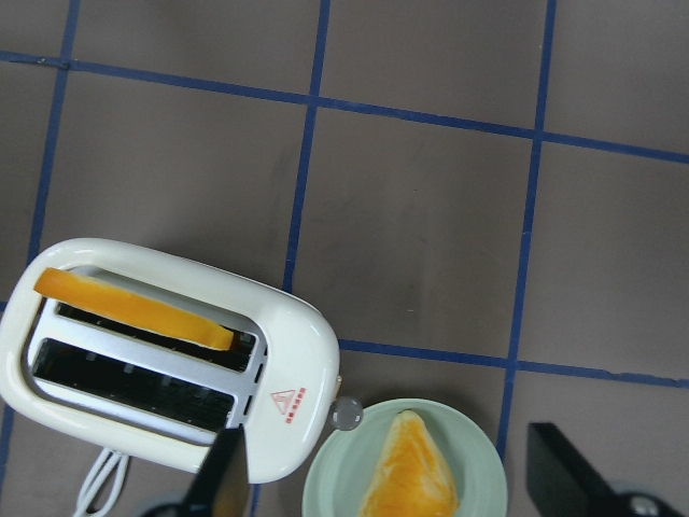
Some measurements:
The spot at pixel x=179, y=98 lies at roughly 489 mm from the camera.
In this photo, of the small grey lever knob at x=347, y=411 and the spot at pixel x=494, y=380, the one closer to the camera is the small grey lever knob at x=347, y=411.
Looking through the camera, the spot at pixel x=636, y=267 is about 525 mm away.
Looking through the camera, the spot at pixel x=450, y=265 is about 509 mm away.
